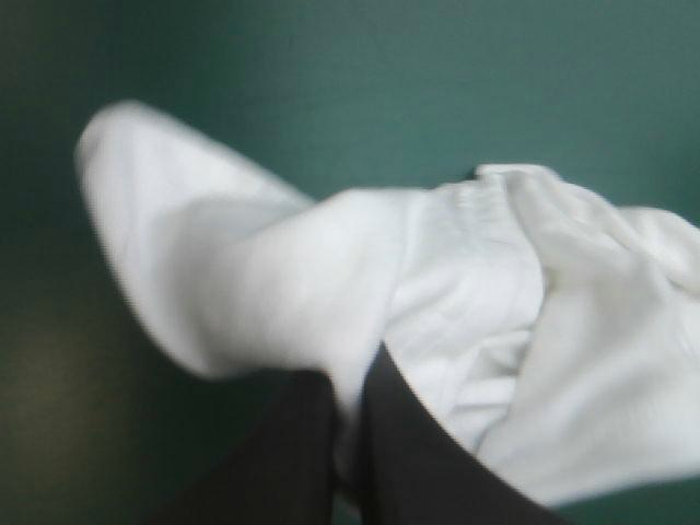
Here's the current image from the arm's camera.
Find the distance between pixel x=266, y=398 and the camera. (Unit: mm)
Somewhere near 248 millimeters.
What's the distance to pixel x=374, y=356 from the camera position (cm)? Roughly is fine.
Somewhere near 11 centimeters.
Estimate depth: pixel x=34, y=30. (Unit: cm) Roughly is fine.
Pixel x=34, y=30 sits about 23 centimeters away.
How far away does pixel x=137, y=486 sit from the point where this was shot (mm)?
It's roughly 243 millimeters from the lens.
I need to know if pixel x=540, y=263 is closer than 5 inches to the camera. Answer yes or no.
No.
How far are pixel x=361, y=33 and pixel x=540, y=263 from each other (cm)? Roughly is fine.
Approximately 13 centimeters.
